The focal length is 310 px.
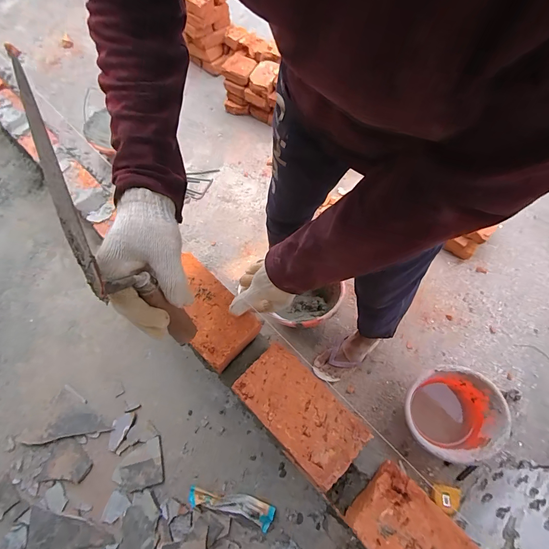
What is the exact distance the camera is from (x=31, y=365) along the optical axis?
3.364 ft

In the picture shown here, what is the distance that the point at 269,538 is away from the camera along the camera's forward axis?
0.84 meters

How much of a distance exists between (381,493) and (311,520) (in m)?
0.58

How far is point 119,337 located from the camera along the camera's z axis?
1.05 m

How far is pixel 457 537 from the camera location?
396 mm

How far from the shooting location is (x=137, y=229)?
306 mm

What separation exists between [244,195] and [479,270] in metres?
0.96

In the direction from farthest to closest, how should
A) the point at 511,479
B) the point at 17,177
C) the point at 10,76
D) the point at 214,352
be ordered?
the point at 10,76 > the point at 17,177 > the point at 511,479 > the point at 214,352

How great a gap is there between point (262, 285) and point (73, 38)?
203.6 centimetres

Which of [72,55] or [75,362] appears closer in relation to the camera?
[75,362]

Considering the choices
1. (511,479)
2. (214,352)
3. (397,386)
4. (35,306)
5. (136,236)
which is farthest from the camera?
(35,306)

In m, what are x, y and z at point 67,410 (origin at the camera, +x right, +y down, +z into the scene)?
(-0.632, 0.416, 0.961)

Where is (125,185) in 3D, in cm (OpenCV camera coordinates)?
(-14.8, -8.8, 31.3)

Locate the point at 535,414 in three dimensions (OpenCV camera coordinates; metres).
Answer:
(0.801, 0.428, 0.966)

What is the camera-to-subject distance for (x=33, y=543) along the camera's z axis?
32.39 inches

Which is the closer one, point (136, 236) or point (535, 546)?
point (136, 236)

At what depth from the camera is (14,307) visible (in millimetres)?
1107

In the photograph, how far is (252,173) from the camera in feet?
4.46

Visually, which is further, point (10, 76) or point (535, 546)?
point (10, 76)

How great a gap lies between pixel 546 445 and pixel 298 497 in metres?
0.79

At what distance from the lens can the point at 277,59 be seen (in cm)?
134.4

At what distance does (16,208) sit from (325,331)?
132.8cm

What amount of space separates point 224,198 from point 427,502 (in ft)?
3.80
